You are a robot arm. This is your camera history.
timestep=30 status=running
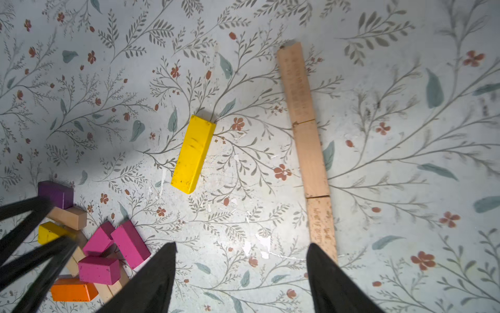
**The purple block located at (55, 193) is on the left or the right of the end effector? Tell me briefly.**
left

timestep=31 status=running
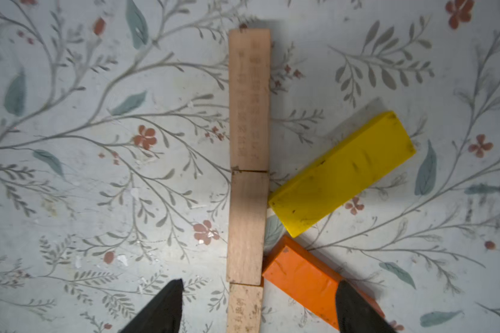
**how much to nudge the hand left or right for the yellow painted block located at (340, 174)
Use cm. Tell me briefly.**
Estimate: 4.9cm to the right.

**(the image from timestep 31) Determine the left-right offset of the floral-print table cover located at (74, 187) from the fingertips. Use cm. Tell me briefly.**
Just about 13.8cm to the left.

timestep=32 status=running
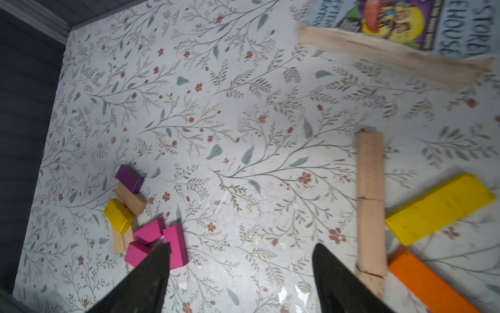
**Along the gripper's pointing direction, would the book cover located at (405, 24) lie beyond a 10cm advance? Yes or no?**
yes

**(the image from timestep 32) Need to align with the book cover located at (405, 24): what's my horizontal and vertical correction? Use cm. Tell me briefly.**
That's 19.0cm to the right and 12.2cm up.

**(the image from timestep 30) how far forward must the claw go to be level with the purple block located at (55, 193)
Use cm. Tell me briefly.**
Approx. 16.4cm.

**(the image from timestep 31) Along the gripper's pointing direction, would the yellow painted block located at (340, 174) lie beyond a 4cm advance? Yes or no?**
yes

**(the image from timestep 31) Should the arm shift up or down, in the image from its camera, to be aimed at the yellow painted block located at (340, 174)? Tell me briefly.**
Direction: up.

